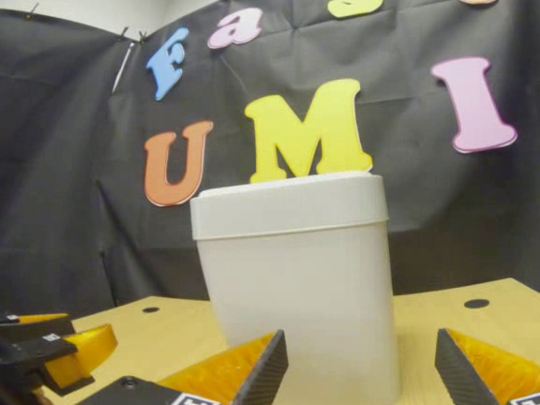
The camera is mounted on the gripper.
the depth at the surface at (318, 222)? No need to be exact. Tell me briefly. Somewhere near 25 centimetres.
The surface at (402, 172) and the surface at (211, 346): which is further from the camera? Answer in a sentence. That's the surface at (402, 172).
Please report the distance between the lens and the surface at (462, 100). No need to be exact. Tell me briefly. Roughly 58 centimetres.
